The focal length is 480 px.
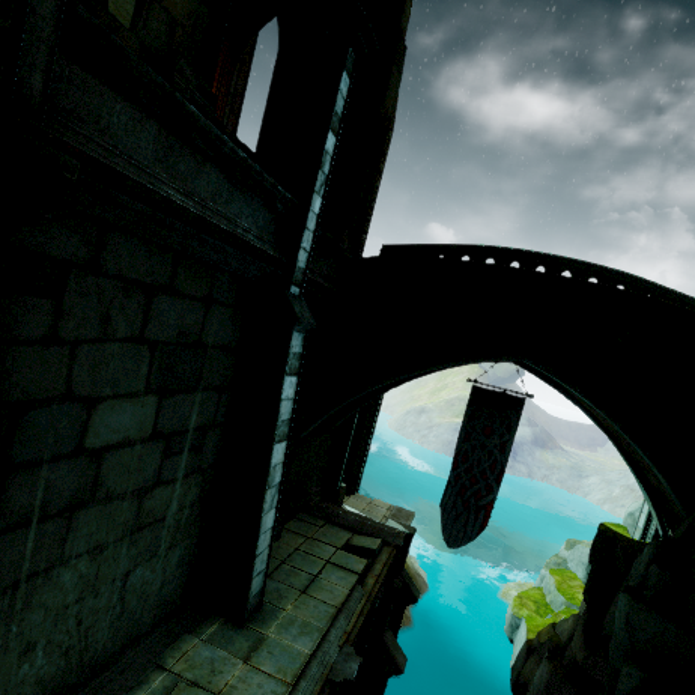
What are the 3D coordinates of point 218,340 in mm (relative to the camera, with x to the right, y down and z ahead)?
(-1824, -88, 6753)

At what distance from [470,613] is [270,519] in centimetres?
1976

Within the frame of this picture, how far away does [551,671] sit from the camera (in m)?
13.5

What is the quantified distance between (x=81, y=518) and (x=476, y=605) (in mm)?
24222

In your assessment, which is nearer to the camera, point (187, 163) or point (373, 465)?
point (187, 163)

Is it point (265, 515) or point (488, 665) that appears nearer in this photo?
point (265, 515)

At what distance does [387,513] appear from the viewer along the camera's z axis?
17.9m

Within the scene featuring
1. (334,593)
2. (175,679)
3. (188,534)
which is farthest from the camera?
(334,593)

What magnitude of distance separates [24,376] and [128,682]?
4.56m

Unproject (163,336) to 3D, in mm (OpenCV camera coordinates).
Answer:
(-2158, -126, 5569)

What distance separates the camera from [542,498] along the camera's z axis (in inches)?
2171

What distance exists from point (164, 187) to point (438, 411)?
66.0m

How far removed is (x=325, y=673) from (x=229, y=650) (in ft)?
4.99

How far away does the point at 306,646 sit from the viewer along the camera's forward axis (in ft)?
24.7

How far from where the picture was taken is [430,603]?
22685mm

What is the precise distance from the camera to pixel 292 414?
8.25m

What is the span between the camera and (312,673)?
681 cm

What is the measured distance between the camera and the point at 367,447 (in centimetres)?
1957

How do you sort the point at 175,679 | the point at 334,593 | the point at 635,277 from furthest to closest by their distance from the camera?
the point at 635,277
the point at 334,593
the point at 175,679

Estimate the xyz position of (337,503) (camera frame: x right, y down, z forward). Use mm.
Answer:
(-359, 5371, 16226)

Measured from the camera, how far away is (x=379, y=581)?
35.0 ft

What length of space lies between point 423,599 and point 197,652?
724 inches
